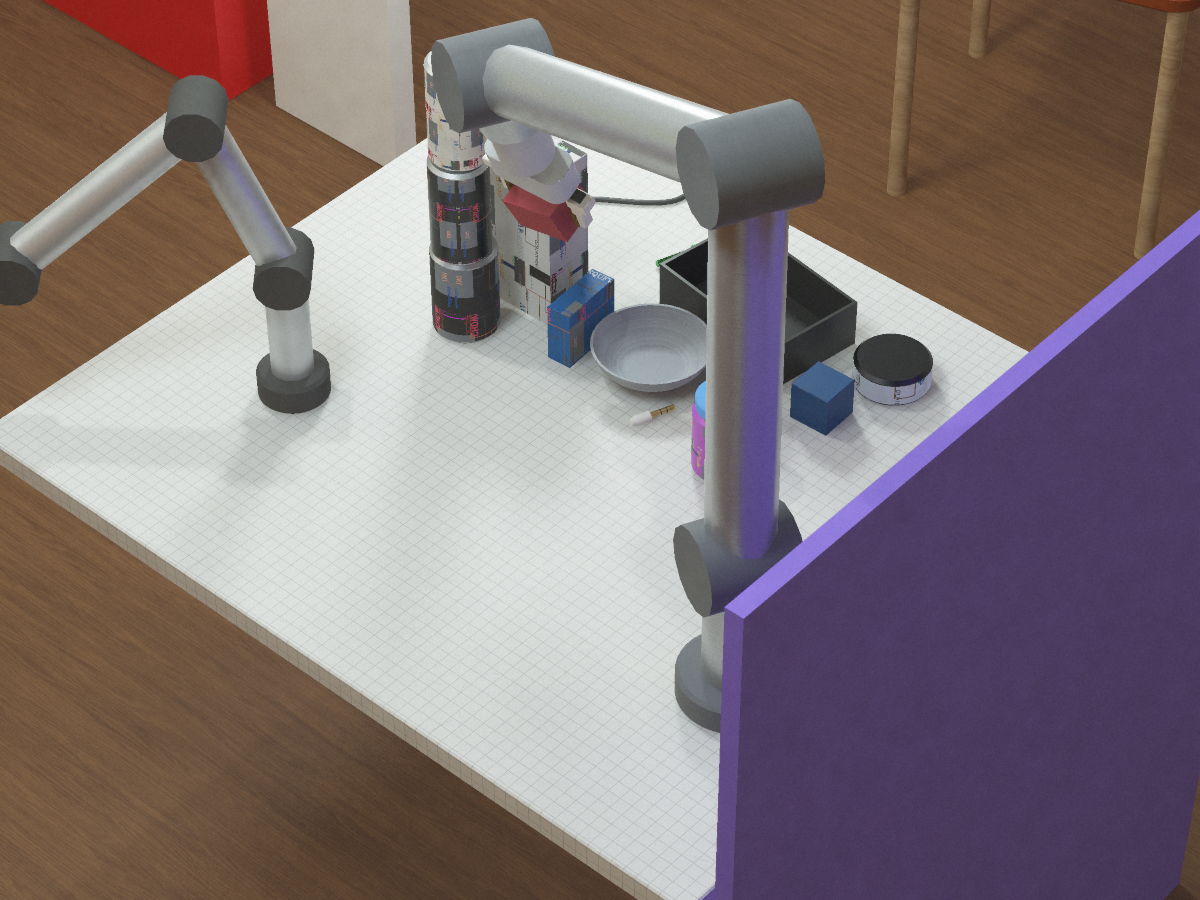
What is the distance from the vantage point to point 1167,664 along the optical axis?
3.414m

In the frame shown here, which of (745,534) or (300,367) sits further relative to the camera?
(300,367)

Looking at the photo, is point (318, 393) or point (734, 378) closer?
point (734, 378)

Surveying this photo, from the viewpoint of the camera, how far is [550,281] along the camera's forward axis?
3.462 metres

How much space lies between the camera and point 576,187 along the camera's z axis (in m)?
3.185

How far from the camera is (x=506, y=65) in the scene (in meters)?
2.968

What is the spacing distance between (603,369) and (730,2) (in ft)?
6.090

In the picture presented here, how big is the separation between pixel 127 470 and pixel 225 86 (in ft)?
5.522

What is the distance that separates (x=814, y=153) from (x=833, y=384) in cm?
73.7

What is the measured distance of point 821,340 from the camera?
3.440 metres

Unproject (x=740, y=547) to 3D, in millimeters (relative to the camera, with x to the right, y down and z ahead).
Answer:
(128, 89, 2927)

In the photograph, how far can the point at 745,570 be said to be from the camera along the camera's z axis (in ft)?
9.637

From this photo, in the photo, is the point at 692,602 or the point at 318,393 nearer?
the point at 692,602

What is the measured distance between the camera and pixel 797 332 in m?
3.495

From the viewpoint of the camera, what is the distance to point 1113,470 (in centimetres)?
304.5

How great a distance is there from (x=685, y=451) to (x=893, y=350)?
25.6 cm

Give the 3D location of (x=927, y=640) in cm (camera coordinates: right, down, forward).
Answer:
(29.4, 17.1, 288.9)
